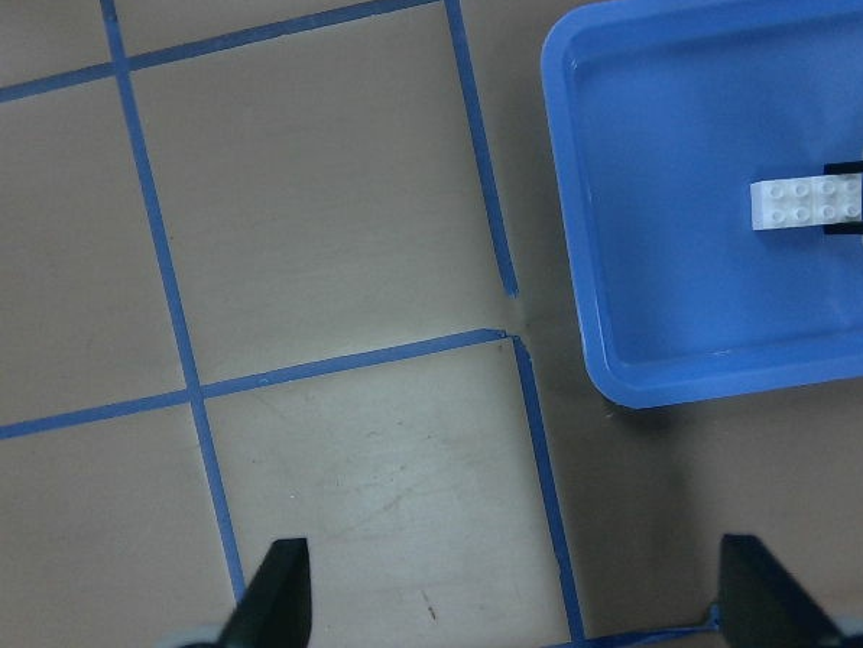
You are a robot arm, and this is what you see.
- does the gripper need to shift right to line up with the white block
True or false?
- True
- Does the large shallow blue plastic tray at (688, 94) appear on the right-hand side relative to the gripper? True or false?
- True
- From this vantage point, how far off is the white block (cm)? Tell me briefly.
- It's roughly 44.2 centimetres from the lens.
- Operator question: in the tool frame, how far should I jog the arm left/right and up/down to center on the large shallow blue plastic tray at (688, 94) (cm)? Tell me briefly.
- Go 14.0 centimetres right and 16.8 centimetres up.
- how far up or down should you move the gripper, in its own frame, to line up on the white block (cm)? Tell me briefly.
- The white block is 9.5 centimetres up.
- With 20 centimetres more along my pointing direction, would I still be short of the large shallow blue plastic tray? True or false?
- True
